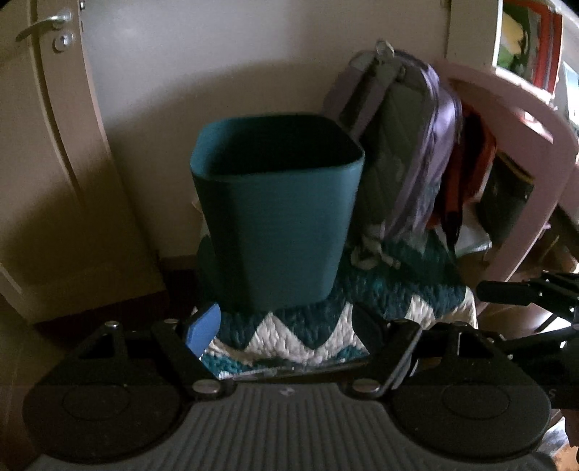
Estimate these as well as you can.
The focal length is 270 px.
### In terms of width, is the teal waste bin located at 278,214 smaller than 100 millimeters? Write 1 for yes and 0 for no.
0

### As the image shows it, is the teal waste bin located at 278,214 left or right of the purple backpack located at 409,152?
Left.

